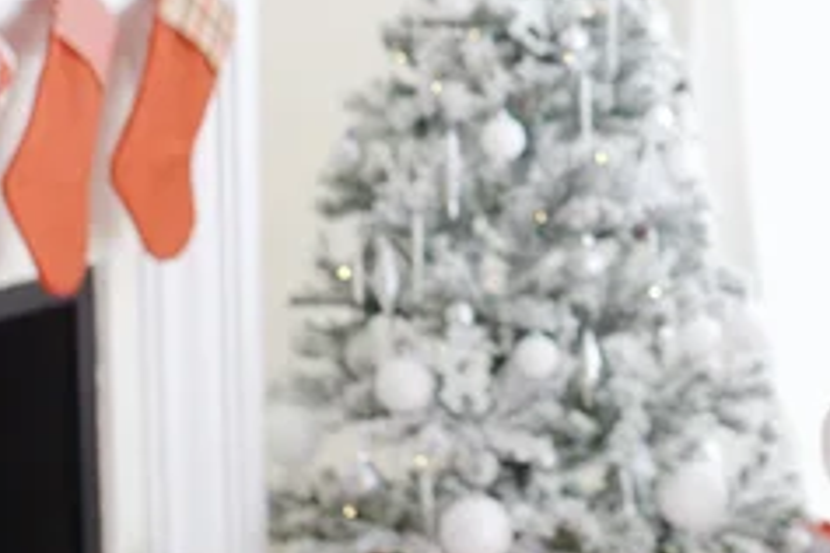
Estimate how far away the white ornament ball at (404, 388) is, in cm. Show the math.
Opposite edges: (373, 384), (434, 384)
Real span ≈ 9.1 cm
Span in the image = 434 - 373 = 61 px
Focal length ≈ 2290 px
Depth = focal length · real span / span in the image = 2290 · 9.1 / 61 = 341.6 cm
